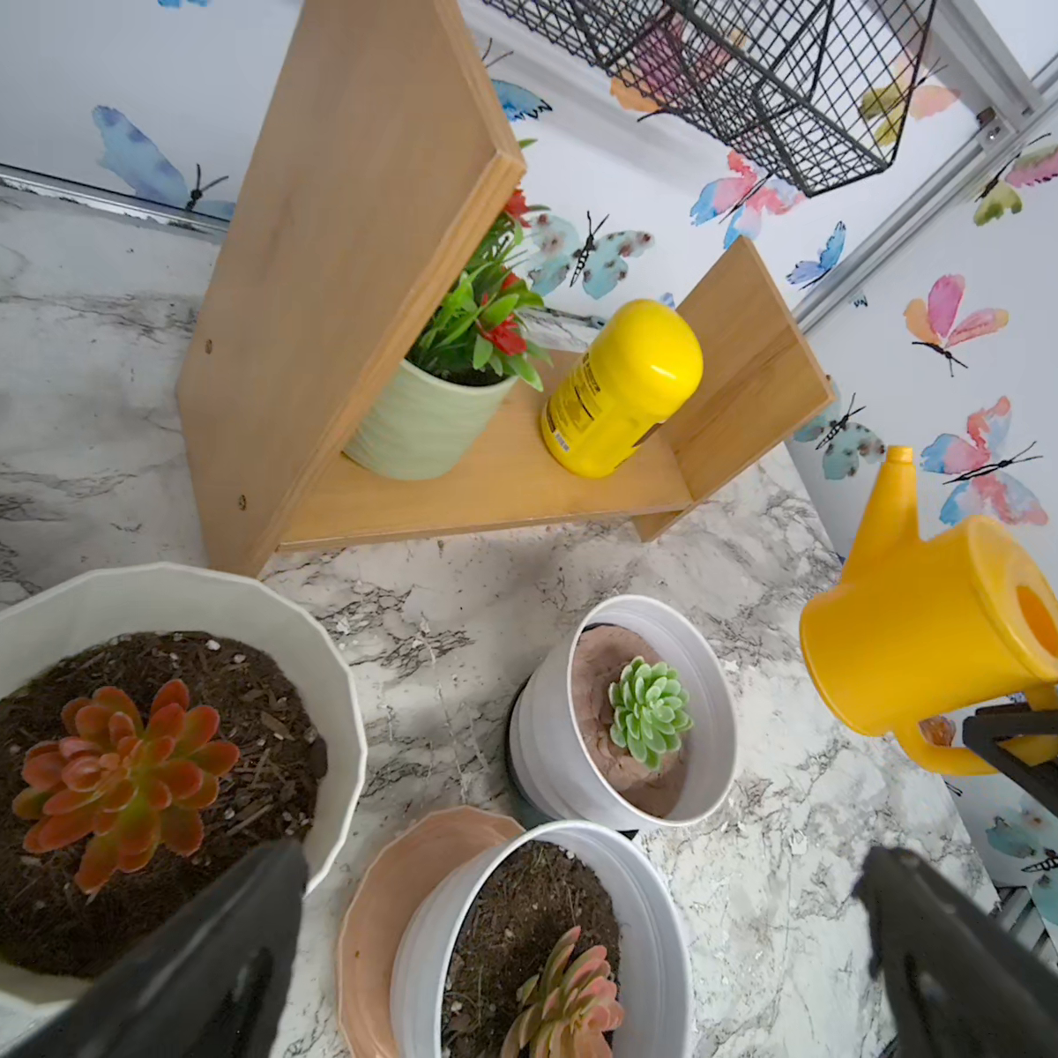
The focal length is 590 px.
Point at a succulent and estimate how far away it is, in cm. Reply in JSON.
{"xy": [124, 780], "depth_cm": 21.0}
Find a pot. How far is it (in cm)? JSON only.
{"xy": [159, 597], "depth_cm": 24.5}
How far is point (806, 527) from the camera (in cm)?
79.8
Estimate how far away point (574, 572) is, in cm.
52.8
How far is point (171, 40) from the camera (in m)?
0.39
